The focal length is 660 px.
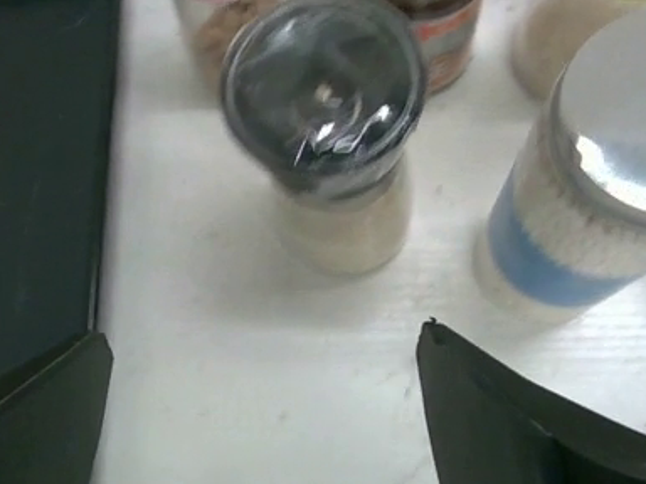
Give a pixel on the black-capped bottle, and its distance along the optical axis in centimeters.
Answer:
(325,101), 19.6 centimeters

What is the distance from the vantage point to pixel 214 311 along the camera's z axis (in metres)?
0.315

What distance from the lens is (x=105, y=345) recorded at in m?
0.146

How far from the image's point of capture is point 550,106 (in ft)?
0.580

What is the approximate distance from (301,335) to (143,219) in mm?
100

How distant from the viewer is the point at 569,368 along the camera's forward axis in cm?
29.5

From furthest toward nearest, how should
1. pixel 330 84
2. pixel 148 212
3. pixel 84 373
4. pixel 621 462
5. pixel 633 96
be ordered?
pixel 148 212 → pixel 330 84 → pixel 633 96 → pixel 84 373 → pixel 621 462

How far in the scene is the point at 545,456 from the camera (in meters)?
0.078

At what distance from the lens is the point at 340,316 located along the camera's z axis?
1.016 ft

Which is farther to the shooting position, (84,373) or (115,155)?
(115,155)

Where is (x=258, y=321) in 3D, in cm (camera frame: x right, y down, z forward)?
(-3.1, 3.8, 31.2)

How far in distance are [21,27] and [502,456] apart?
1.231 feet

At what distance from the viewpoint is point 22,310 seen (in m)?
0.323

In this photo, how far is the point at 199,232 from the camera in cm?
32.7

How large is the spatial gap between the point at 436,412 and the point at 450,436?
0.035 ft

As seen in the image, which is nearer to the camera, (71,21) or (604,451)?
(604,451)

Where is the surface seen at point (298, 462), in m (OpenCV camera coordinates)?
(-0.011, 0.099, 0.292)

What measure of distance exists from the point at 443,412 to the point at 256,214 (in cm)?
21.4
